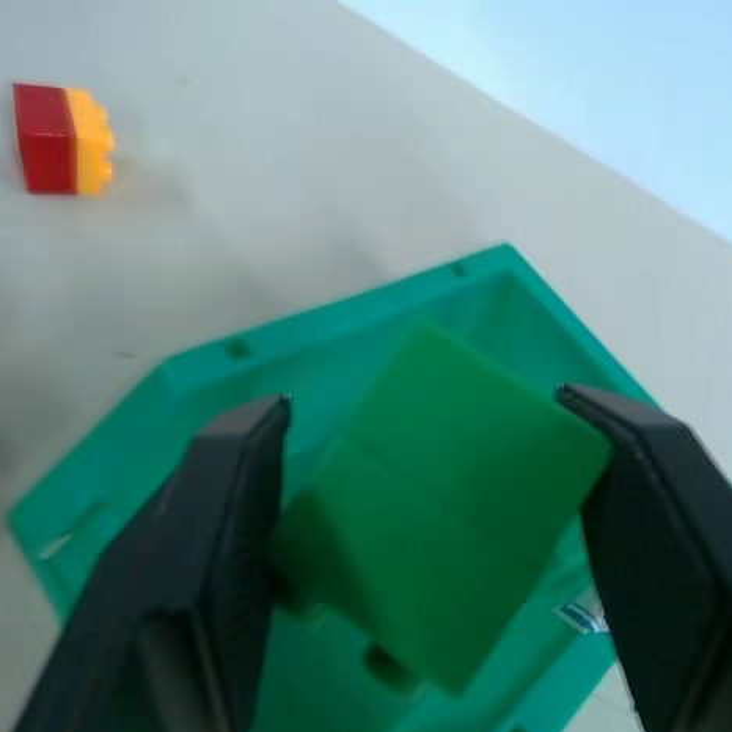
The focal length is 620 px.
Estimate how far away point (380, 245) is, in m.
0.337
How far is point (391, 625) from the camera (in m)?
0.082
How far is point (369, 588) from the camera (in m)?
0.082
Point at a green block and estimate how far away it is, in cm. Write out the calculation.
Location: (439, 501)
Opposite edges: (357, 622), (522, 383)
Apparent size = sqrt((522 - 357)**2 + (622 - 383)**2) = 290 px
Actual size ~ 3.9 cm
Depth = focal length * actual size / apparent size = 620 * 3.9 / 290 = 8.3 cm
